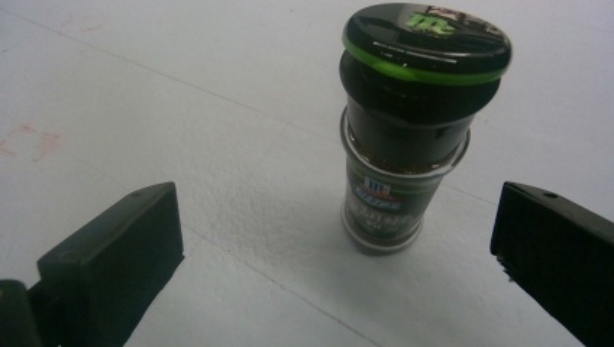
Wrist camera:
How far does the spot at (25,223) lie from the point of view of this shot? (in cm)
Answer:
Looks like 19.7cm.
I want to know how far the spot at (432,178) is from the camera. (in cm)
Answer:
Roughly 10.1cm.
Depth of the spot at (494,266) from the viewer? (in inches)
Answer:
Roughly 6.0in.
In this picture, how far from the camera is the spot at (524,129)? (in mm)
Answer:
I'd say 194mm.
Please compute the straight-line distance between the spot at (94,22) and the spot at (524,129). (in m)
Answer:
0.389m or so.
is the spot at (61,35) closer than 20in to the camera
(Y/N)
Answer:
Y.
